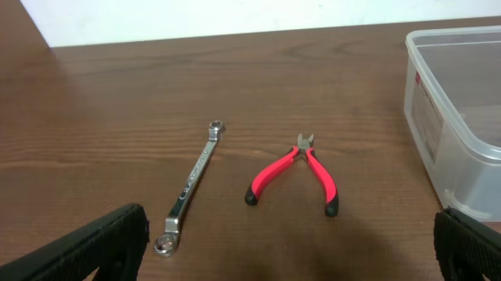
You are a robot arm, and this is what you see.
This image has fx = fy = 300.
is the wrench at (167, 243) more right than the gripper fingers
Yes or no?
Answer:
no
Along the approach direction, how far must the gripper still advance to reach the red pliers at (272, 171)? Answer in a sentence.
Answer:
The red pliers at (272, 171) lies ahead of the gripper tips, along the gripper axis, by 17.4 cm.
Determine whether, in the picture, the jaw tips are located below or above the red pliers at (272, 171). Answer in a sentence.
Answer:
In the picture, the jaw tips are below the red pliers at (272, 171).
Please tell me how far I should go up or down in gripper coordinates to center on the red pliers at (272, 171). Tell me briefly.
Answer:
Shift 10.8 cm down.
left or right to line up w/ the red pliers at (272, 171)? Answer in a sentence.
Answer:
Compared with the jaws, the red pliers at (272, 171) is off to the left.
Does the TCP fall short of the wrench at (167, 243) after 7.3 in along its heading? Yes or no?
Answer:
no
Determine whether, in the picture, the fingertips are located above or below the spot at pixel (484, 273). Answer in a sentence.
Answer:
The fingertips appear above the spot at pixel (484, 273) in the picture.
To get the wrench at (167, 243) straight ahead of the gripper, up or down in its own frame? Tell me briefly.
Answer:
Move down.
